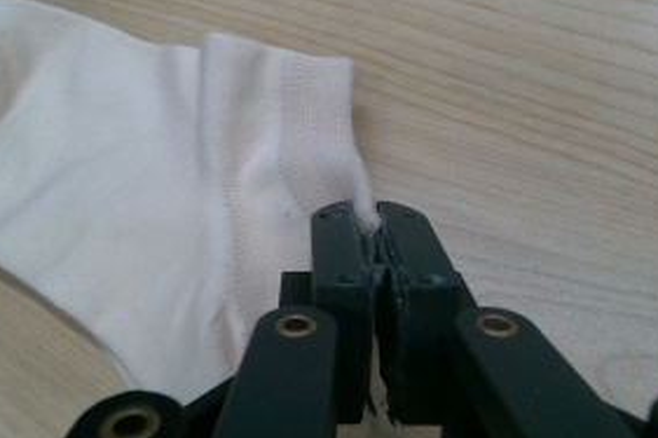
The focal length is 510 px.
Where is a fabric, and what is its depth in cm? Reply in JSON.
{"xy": [120, 162], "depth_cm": 15.0}
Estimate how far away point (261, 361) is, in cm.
6.2
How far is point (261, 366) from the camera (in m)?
0.061
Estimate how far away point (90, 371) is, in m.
0.126
